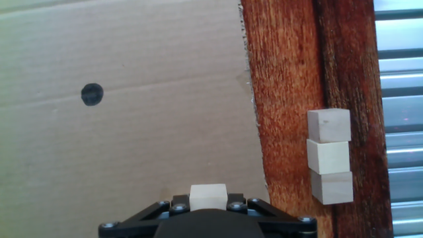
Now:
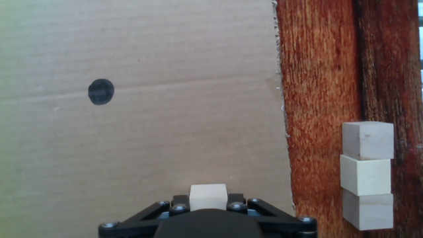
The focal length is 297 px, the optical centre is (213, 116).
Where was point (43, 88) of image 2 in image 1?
[42, 94]
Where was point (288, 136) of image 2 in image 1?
[259, 125]
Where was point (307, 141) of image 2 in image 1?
[277, 128]
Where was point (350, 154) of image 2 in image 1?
[313, 138]
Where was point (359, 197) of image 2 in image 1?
[321, 175]
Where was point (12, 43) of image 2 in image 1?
[13, 56]
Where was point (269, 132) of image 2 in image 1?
[241, 122]
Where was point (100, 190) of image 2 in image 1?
[96, 179]
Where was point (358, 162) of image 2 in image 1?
[318, 145]
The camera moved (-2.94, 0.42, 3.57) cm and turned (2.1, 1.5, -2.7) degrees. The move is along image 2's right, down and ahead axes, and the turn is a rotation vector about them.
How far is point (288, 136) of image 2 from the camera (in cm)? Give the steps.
In image 1: (259, 125)
Lens distortion: small
Without the rotation = (259, 125) rotated by (-2.1, -1.5, 2.7) degrees = (250, 138)
Shift in x = 250 - 288 = -38 px
Pixels from centre = 250 - 213 = 37 px
Depth = (focal length × move right - pixels from centre × move ahead) / shift = (297 × (-2.94) - 37 × 3.57) / (-38) = (-873.18 - 132.09) / (-38) = -1005.27 / (-38) = 26.5 cm
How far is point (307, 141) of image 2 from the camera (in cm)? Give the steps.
In image 1: (277, 128)
Lens distortion: small
Without the rotation = (277, 128) rotated by (-2.1, -1.5, 2.7) degrees = (268, 142)
Shift in x = 268 - 307 = -39 px
Pixels from centre = 268 - 213 = 55 px
Depth = (focal length × move right - pixels from centre × move ahead) / shift = (297 × (-2.94) - 55 × 3.57) / (-39) = (-873.18 - 196.35) / (-39) = -1069.53 / (-39) = 27.4 cm
